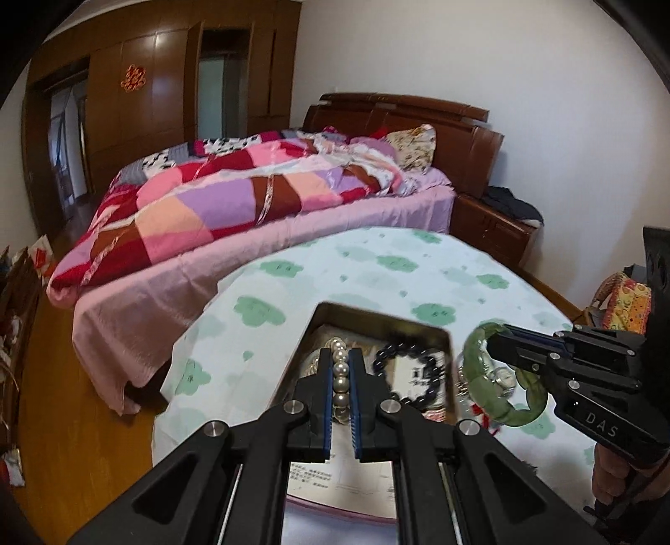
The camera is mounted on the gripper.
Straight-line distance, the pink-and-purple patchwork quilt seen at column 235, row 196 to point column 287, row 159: 47.2 centimetres.
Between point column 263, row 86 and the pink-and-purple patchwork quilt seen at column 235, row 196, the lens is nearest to the pink-and-purple patchwork quilt seen at column 235, row 196.
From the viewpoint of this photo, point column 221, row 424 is 6.8 centimetres away.
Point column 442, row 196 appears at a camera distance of 135.1 centimetres.
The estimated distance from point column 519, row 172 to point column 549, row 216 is 34.9 centimetres.
